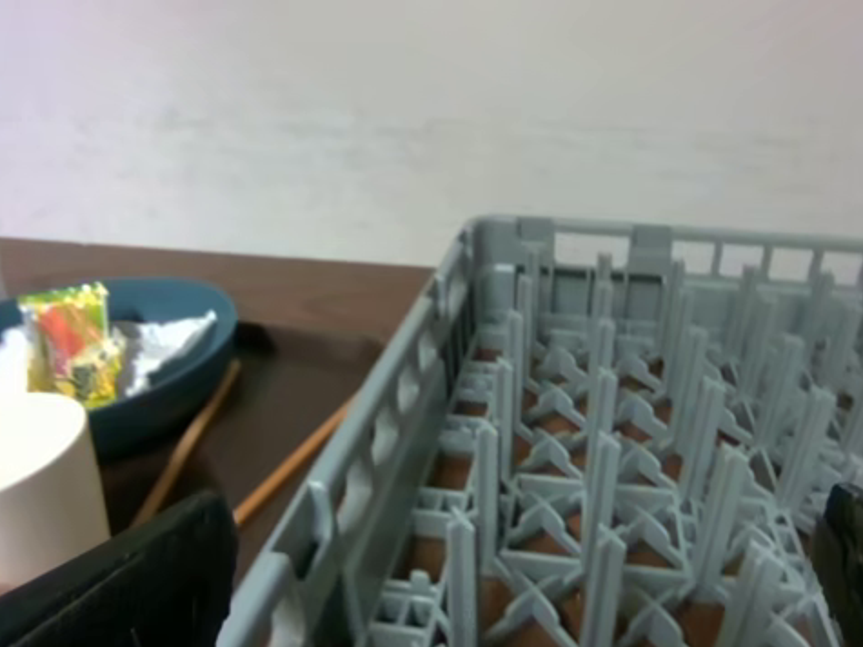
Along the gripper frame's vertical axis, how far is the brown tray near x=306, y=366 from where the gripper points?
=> Go 150mm down.
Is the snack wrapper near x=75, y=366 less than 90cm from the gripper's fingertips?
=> Yes
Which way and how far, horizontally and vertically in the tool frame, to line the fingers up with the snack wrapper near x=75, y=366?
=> You'd move 302mm left and 120mm down.
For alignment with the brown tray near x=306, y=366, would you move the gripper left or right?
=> It's left for the brown tray near x=306, y=366.
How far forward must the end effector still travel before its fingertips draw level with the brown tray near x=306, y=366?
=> Close to 333mm.
